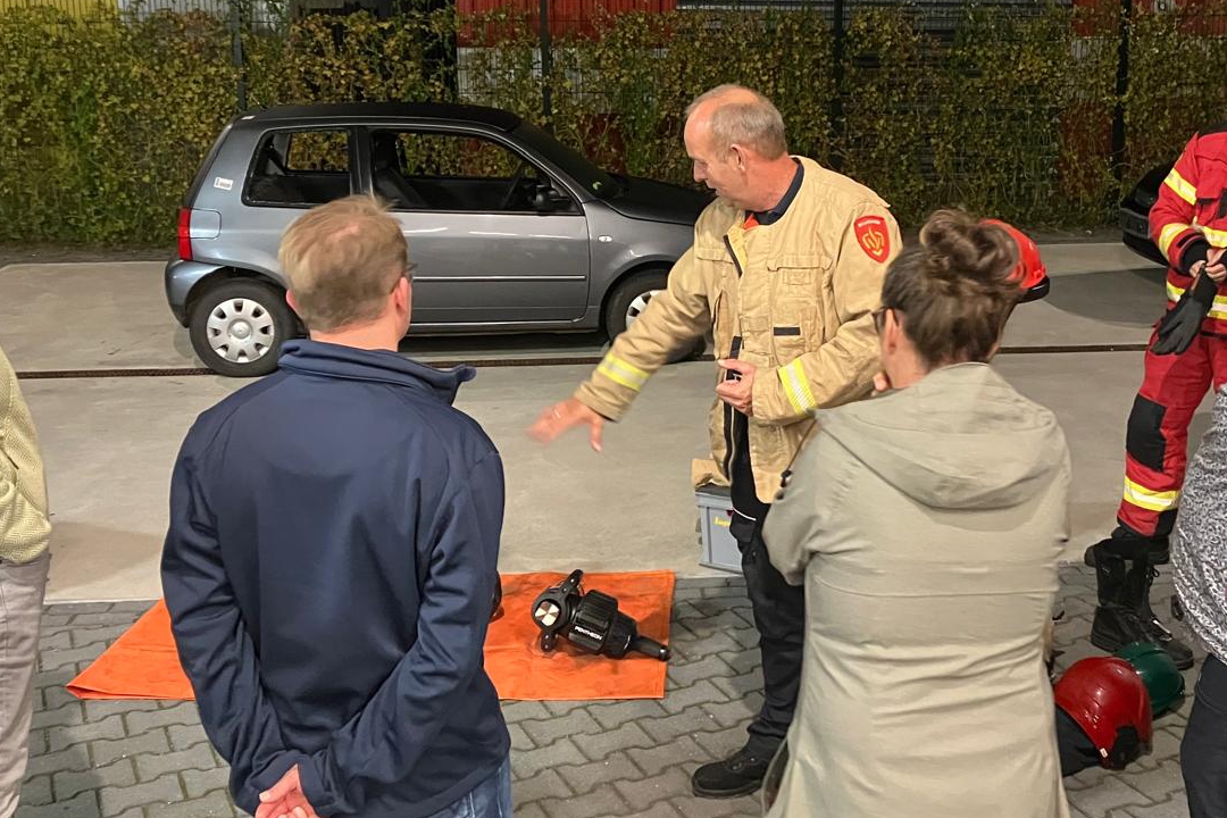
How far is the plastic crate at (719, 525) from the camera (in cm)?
507.0
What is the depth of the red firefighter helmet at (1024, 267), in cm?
316.4
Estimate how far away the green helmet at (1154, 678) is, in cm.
409.8
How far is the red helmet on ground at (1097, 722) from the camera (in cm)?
376.6
